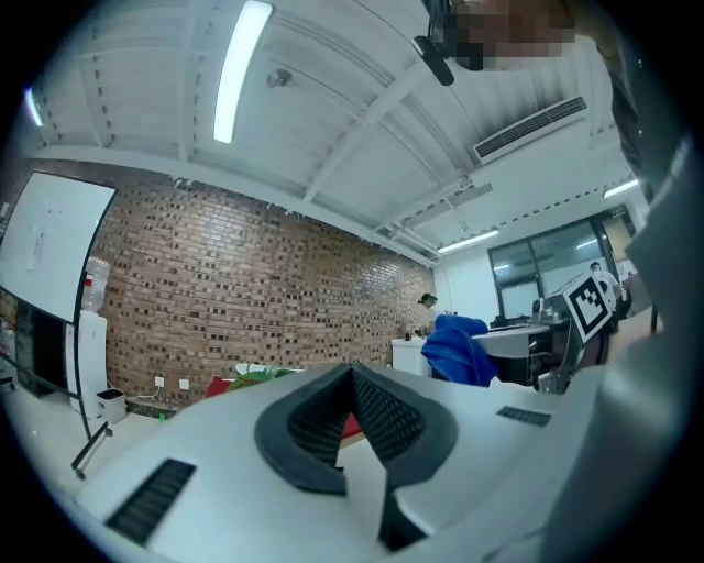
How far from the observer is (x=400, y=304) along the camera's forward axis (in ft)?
10.82

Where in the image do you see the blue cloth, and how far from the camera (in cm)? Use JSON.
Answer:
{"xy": [455, 345], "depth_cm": 20.1}

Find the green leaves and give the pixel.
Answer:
[259, 376]

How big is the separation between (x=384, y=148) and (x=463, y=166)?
1204 millimetres

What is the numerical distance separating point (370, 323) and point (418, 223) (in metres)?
2.12

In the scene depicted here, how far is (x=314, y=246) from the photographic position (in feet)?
7.80

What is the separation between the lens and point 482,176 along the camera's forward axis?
5.256 feet

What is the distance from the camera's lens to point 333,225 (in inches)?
106.27

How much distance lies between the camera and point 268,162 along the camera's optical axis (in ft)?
6.33

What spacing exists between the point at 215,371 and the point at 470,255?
214.58 inches

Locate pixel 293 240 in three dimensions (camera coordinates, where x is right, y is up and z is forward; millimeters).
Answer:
(-819, 530, 2198)

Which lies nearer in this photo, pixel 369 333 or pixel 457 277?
pixel 369 333

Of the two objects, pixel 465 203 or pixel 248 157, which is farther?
pixel 465 203

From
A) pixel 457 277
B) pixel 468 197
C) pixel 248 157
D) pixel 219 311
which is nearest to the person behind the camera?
pixel 219 311

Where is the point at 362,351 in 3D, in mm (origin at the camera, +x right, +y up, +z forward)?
(151, -1129, 2465)

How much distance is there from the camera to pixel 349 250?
2.78 metres

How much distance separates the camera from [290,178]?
2.28 metres

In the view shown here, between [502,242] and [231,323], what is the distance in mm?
5621

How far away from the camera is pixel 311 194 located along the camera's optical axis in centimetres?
237.0
